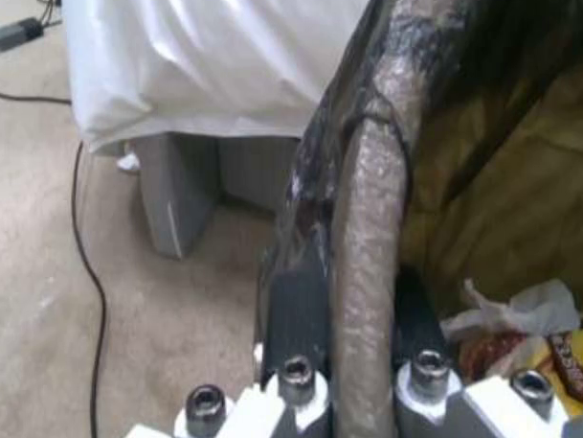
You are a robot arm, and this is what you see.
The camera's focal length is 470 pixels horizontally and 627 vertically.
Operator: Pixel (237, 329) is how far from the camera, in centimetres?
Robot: about 64.3 centimetres
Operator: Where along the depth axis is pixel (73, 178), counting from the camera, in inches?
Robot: about 34.5 inches
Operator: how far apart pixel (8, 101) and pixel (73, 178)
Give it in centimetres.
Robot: about 33.7 centimetres
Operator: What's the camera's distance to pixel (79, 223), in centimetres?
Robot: about 79.2 centimetres
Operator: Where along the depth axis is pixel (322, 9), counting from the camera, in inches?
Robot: about 17.9 inches
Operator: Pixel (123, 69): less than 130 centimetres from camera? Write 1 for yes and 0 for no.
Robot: 1
